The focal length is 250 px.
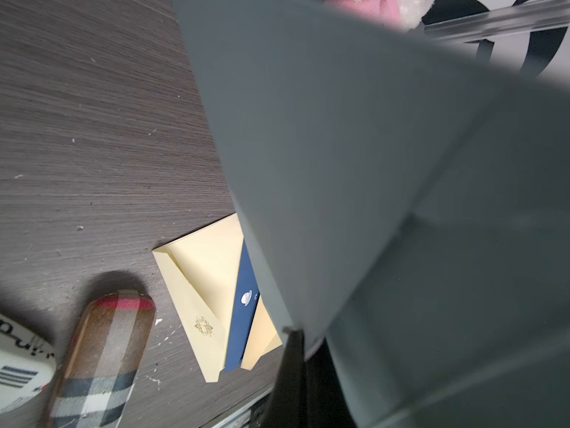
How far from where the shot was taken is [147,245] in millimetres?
272

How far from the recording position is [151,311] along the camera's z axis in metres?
0.264

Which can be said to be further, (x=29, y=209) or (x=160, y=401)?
(x=160, y=401)

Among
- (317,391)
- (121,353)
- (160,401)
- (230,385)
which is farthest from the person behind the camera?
(230,385)

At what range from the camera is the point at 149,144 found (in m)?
0.248

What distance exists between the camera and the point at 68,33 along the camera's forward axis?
0.195m

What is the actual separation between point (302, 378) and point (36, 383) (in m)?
0.260

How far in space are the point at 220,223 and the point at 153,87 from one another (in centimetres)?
15.2

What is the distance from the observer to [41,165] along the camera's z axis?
20.6 cm

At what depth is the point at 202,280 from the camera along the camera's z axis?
0.320 meters

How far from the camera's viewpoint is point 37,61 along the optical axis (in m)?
0.190

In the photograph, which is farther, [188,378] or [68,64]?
[188,378]

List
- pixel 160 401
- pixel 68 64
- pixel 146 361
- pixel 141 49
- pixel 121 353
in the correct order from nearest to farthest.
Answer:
pixel 68 64, pixel 141 49, pixel 121 353, pixel 146 361, pixel 160 401

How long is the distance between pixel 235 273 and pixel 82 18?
11.07 inches

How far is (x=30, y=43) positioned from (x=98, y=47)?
0.129 feet

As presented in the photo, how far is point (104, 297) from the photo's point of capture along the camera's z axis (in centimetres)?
24.3

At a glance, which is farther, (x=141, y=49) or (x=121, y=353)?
(x=121, y=353)

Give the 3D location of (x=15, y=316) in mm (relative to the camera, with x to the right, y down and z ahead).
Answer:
(-221, 78, 222)

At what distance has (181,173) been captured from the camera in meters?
0.273

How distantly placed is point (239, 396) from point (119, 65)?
0.462 metres

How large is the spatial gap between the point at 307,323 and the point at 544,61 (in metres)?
0.678

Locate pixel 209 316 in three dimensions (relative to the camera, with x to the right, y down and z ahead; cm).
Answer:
(-8.9, 11.4, 30.6)

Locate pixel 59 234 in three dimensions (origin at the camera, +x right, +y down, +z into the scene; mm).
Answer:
(-191, 16, 225)
